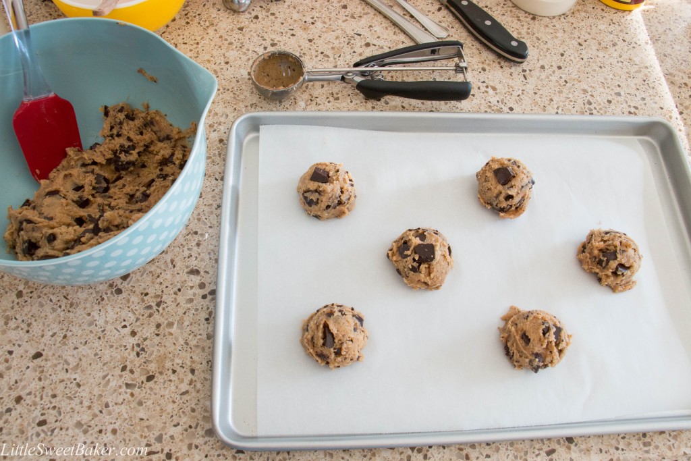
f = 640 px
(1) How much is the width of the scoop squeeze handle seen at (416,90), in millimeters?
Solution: 17
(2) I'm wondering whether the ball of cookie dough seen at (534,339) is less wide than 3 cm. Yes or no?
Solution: no
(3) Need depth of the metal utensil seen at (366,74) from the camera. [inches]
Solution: 27.4
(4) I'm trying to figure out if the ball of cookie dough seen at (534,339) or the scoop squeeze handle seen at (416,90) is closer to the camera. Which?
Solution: ball of cookie dough
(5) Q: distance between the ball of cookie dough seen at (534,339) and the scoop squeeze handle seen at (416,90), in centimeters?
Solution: 28.0
